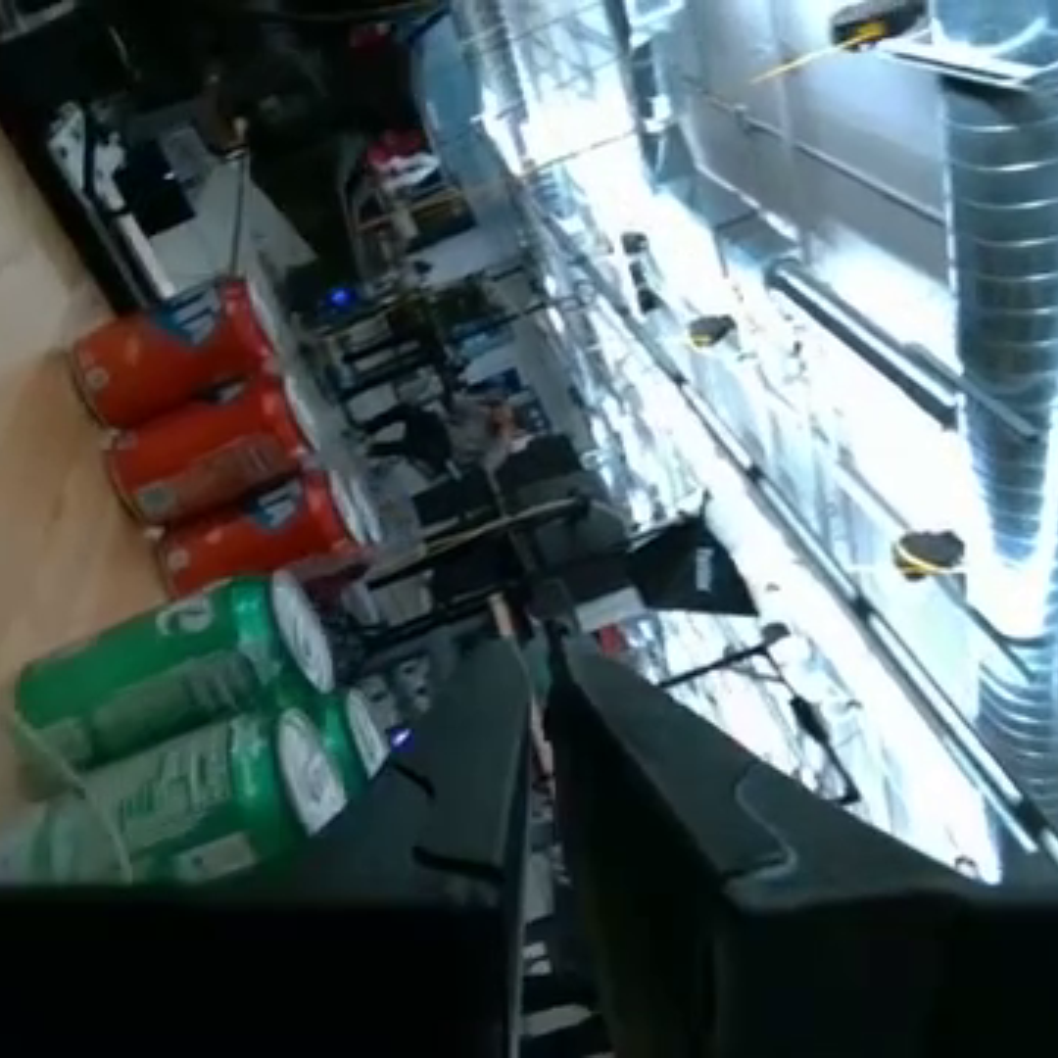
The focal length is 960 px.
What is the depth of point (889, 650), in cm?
431.9
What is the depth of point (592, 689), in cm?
9.1
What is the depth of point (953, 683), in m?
4.191
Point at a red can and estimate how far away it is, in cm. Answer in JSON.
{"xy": [180, 348], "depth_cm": 57.2}
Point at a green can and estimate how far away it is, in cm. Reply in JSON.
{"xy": [186, 665], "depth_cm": 37.0}
